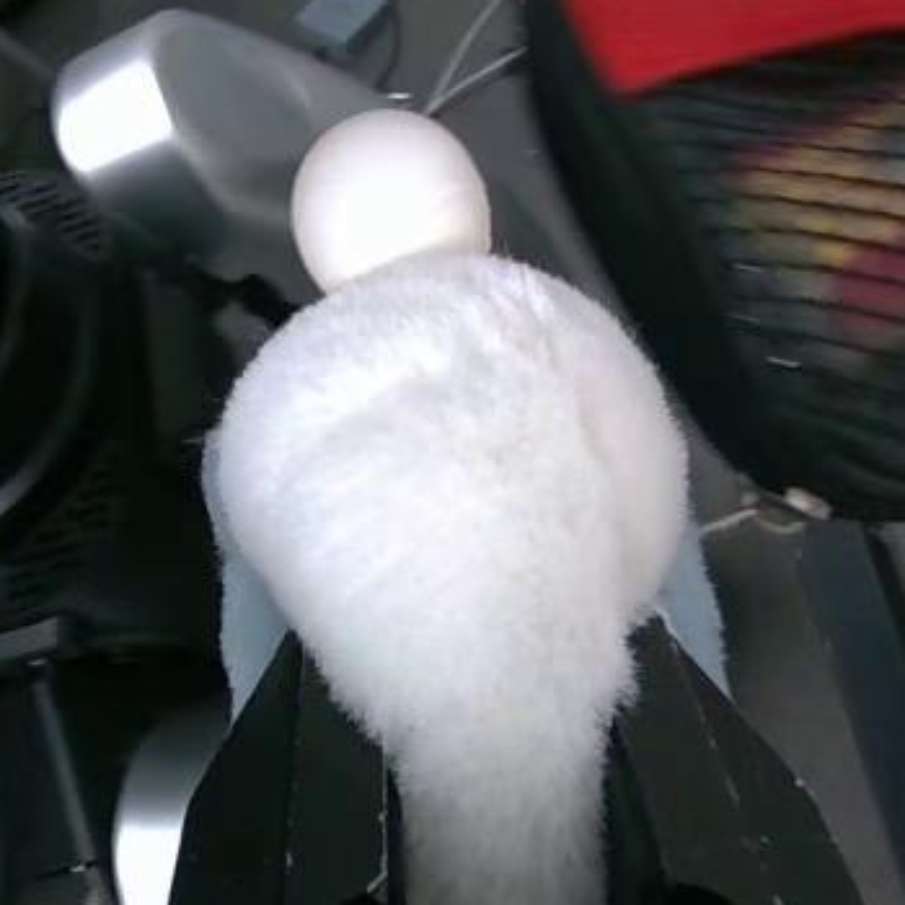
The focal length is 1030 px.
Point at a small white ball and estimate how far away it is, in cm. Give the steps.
Position in the image: (391, 192)
Endpoints: (291, 217), (476, 168)
Size in the image = √((476 - 291)² + (217 - 168)²) = 191 px
Actual size ≈ 1.8 cm
Distance = focal length · actual size / size in the image = 1030 · 1.8 / 191 = 9.7 cm
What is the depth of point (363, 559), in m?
0.069
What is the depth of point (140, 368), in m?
0.261
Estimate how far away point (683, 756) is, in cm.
6.8
